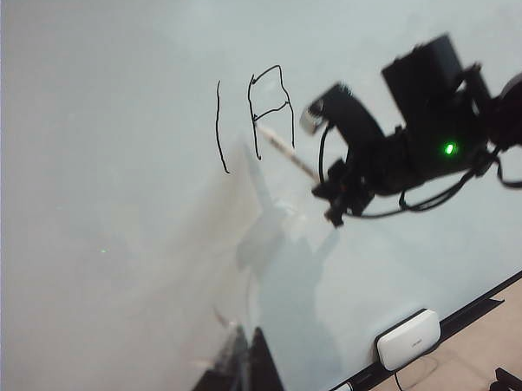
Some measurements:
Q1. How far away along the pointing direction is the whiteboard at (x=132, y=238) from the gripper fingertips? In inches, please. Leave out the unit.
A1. 12.9

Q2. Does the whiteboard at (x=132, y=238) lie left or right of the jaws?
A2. left

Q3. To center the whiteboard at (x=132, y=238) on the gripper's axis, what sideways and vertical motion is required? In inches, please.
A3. 7.2 left and 8.6 down

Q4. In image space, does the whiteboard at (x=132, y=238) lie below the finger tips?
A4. no

